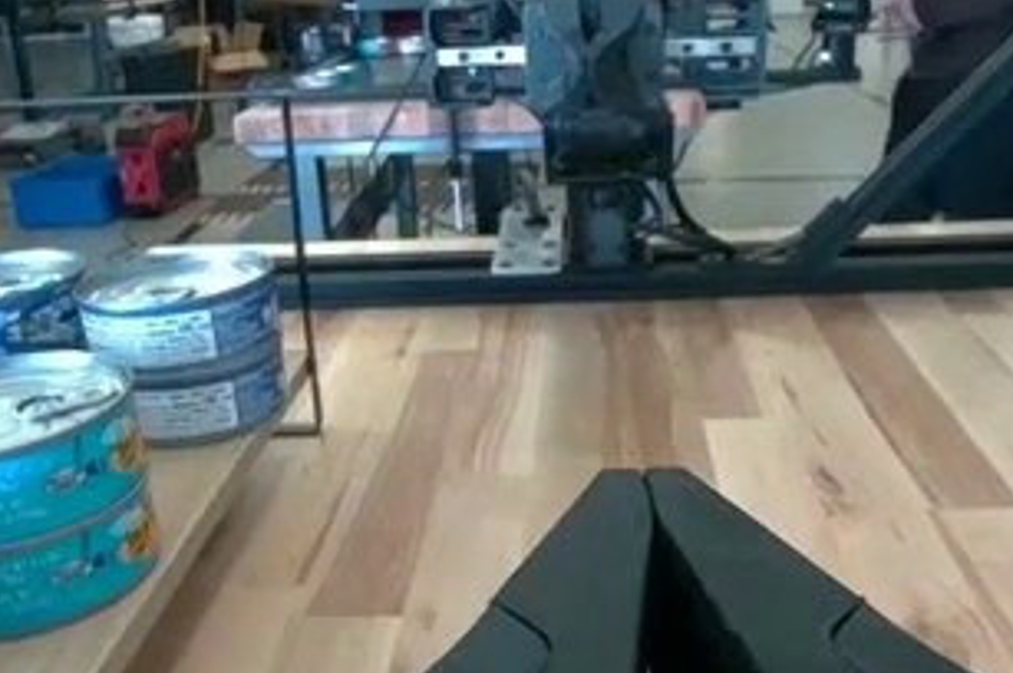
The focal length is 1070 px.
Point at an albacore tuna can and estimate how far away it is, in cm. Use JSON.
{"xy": [176, 311], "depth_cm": 44.6}
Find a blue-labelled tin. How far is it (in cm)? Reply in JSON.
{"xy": [1, 453], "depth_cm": 31.5}
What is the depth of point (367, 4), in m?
2.665
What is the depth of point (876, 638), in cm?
6.9
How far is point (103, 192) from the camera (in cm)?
466.6
